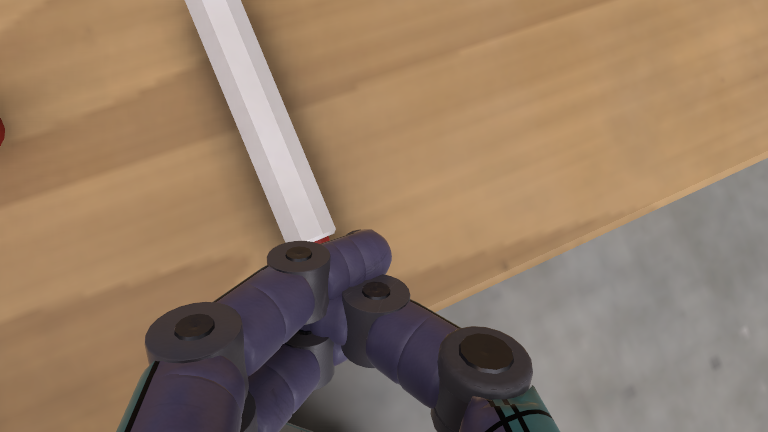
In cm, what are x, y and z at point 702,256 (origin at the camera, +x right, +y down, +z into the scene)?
(89.7, 11.4, 127.0)

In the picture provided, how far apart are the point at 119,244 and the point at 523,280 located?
1.107m

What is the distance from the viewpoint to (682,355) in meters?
1.231

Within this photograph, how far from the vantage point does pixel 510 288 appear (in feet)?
3.764

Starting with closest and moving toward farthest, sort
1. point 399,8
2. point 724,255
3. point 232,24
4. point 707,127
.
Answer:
point 232,24 < point 399,8 < point 707,127 < point 724,255

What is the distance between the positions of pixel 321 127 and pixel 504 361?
0.424 feet

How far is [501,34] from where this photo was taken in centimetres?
19.2

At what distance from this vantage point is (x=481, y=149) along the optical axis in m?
0.186

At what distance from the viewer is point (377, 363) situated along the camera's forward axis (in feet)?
0.242

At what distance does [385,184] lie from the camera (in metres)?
0.177

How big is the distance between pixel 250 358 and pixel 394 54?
0.149 metres

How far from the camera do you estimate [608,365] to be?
3.886ft

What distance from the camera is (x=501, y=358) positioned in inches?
2.52

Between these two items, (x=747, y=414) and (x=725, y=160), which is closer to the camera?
(x=725, y=160)

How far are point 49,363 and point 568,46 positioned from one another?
0.764ft

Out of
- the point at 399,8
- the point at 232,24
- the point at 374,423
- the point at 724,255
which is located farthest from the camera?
the point at 724,255

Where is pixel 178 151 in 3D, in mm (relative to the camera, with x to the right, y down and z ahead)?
(-74, -23, 162)

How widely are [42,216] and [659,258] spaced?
1.401 metres

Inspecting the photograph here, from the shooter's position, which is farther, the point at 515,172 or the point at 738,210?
the point at 738,210

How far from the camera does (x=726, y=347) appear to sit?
4.139ft

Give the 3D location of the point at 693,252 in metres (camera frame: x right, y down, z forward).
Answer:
(0.868, 0.102, 1.265)

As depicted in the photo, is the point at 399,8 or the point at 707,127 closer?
the point at 399,8

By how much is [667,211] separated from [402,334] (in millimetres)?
1427
